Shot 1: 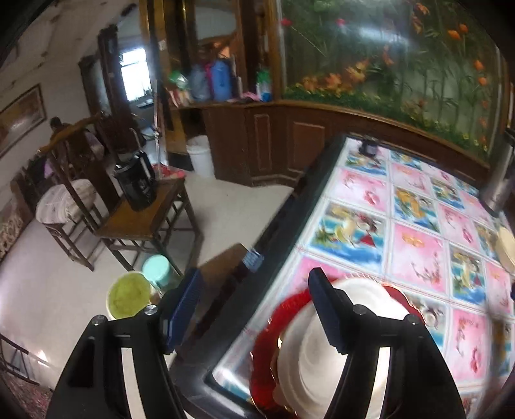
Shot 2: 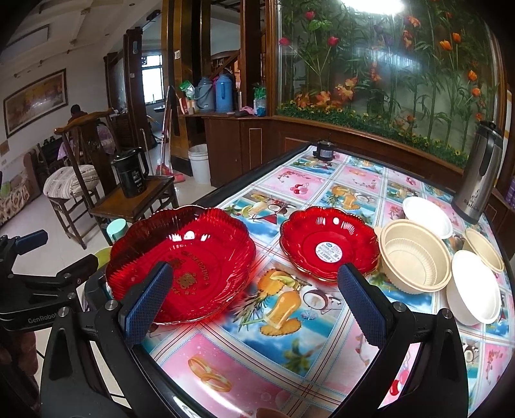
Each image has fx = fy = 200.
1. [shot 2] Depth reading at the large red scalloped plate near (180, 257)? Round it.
0.3 m
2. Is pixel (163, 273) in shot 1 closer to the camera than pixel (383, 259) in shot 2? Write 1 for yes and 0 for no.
0
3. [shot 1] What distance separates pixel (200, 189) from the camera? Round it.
1.7 m
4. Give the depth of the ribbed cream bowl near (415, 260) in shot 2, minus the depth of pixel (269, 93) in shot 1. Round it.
-1.0 m
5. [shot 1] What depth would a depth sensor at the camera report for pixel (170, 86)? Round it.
1.4 m
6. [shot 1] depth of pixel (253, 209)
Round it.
1.5 m
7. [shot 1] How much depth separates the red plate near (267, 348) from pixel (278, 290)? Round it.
0.1 m
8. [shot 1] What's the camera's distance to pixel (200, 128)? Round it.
1.9 m
